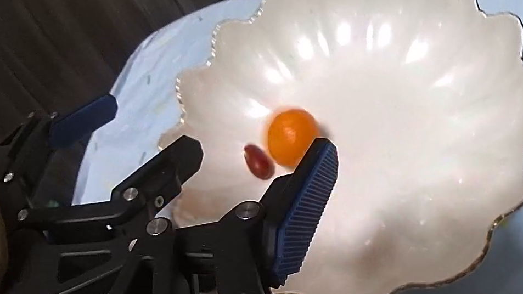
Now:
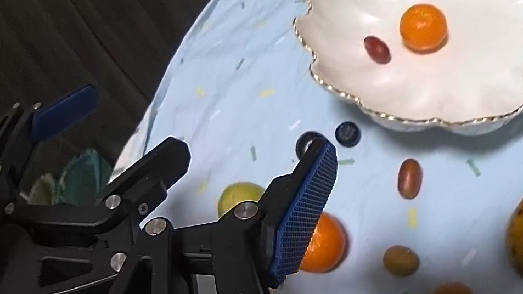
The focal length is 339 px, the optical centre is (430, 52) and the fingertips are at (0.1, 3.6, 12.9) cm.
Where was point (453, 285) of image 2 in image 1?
out of view
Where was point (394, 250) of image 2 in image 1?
out of view
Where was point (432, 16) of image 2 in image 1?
[300, 127]
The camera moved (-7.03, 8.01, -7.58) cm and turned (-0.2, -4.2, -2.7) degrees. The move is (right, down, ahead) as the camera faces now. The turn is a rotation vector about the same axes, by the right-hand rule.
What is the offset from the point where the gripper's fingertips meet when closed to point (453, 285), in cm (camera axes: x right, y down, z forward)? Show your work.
In image 1: out of view, so can't triangulate
Depth ≈ 17.4 cm
Right of the camera ≈ 1.4 cm
Down from the camera ≈ 14.5 cm
From the fingertips = (right, down, depth) - fingertips = (1.4, 14.5, 17.4) - (0.1, 3.6, 12.9) = (1.3, 10.9, 4.5) cm
Would closing now pinch that exact spot? no
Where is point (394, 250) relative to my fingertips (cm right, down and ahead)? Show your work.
In image 1: out of view, so can't triangulate
Depth ≈ 19.3 cm
Right of the camera ≈ -2.3 cm
Down from the camera ≈ 13.0 cm
From the fingertips = (right, down, depth) - fingertips = (-2.3, 13.0, 19.3) - (0.1, 3.6, 12.9) = (-2.4, 9.4, 6.4) cm
Would closing now pinch that exact spot? no
